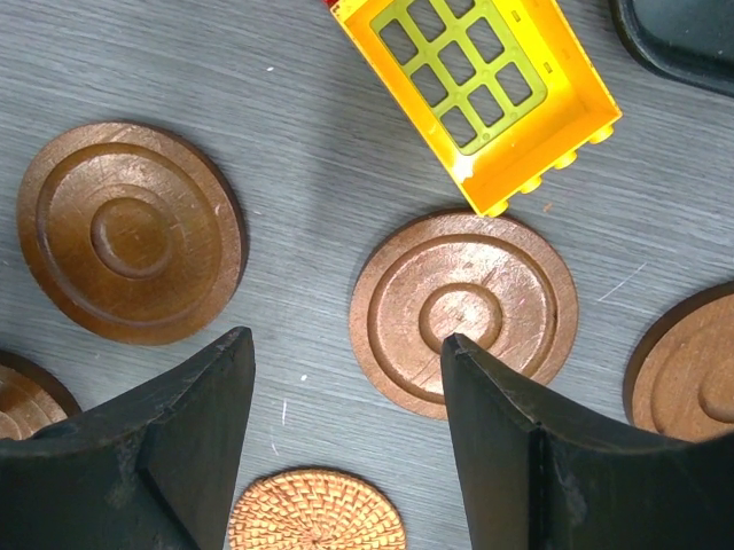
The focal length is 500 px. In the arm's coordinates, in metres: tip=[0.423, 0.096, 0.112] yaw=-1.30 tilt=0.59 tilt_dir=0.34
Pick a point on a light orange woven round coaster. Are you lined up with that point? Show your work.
Light orange woven round coaster: pixel (306, 509)
Where the gripper would land: (358, 262)
Error right in the image ≈ -0.029 m
Error up in the image ≈ -0.151 m
Image right, in the arm's axes = (cos(yaw), sin(yaw)) = (cos(-1.30), sin(-1.30)) = (0.267, -0.964)
Image up, in the arm's axes = (-sin(yaw), cos(yaw)) = (0.964, 0.267)
Move = error right × image right + error up × image up = -0.029 × (0.267, -0.964) + (-0.151) × (0.964, 0.267) = (-0.153, -0.012) m
Goal = tip + move = (0.423, 0.096) + (-0.153, -0.012) = (0.270, 0.084) m
Distance to move = √((-0.153)² + (-0.012)²) = 0.153 m
Lined up (within 0.02 m)? 0.153 ≥ 0.02, so no
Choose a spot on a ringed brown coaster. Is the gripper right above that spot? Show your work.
Ringed brown coaster: pixel (131, 228)
Where the gripper would land: (358, 262)
Error right in the image ≈ -0.109 m
Error up in the image ≈ 0.017 m
Image right, in the arm's axes = (cos(yaw), sin(yaw)) = (cos(-1.30), sin(-1.30)) = (0.267, -0.964)
Image up, in the arm's axes = (-sin(yaw), cos(yaw)) = (0.964, 0.267)
Move = error right × image right + error up × image up = -0.109 × (0.267, -0.964) + 0.017 × (0.964, 0.267) = (-0.013, 0.110) m
Goal = tip + move = (0.423, 0.096) + (-0.013, 0.110) = (0.410, 0.206) m
Distance to move = √((-0.013)² + 0.110²) = 0.111 m
Lined up (within 0.02 m)? 0.111 ≥ 0.02, so no
